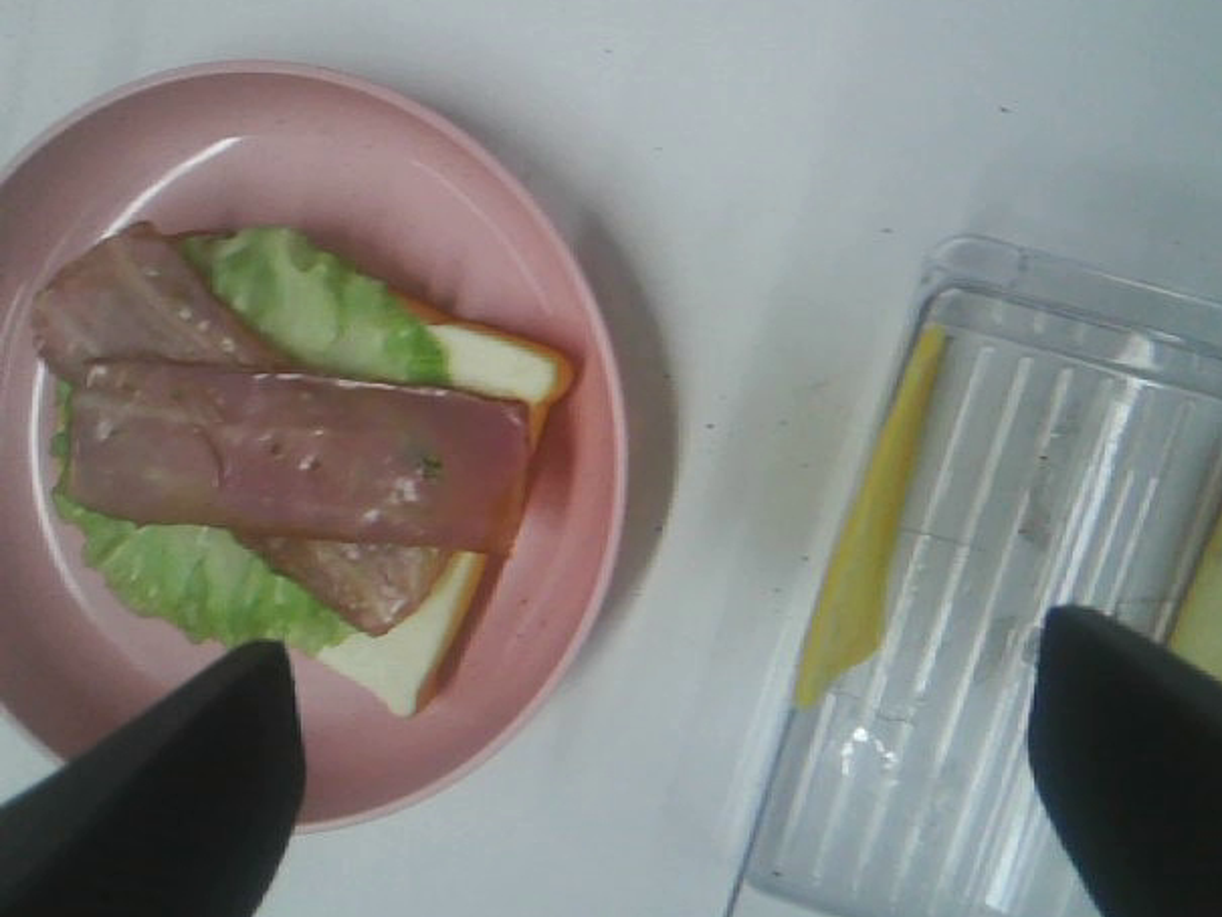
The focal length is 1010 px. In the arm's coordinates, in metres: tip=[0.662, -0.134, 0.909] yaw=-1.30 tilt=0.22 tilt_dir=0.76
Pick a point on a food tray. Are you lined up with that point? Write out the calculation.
Food tray: pixel (1097, 400)
Spot straight below the gripper: (693, 438)
Error right in the picture ≈ 0.110 m
Error up in the picture ≈ 0.014 m
Picture right, in the arm's axes = (cos(yaw), sin(yaw)) = (cos(-1.30), sin(-1.30)) = (0.267, -0.964)
Picture up, in the arm's axes = (-sin(yaw), cos(yaw)) = (0.964, 0.267)
Move = error right · picture right + error up · picture up = 0.110 · (0.267, -0.964) + 0.014 · (0.964, 0.267) = (0.043, -0.102) m
New position = tip + move = (0.662, -0.134) + (0.043, -0.102) = (0.705, -0.236) m
Distance to move = √(0.043² + (-0.102)²) = 0.111 m
Lined up (within 0.02 m)? 0.111 ≥ 0.02, so no
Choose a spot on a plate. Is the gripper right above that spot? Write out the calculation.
Plate: pixel (213, 146)
Spot straight below the gripper: (693, 438)
Error right in the picture ≈ -0.140 m
Error up in the picture ≈ 0.080 m
Picture right, in the arm's axes = (cos(yaw), sin(yaw)) = (cos(-1.30), sin(-1.30)) = (0.267, -0.964)
Picture up, in the arm's axes = (-sin(yaw), cos(yaw)) = (0.964, 0.267)
Move = error right · picture right + error up · picture up = -0.140 · (0.267, -0.964) + 0.080 · (0.964, 0.267) = (0.040, 0.156) m
New position = tip + move = (0.662, -0.134) + (0.040, 0.156) = (0.702, 0.022) m
Distance to move = √(0.040² + 0.156²) = 0.161 m
Lined up (within 0.02 m)? 0.161 ≥ 0.02, so no
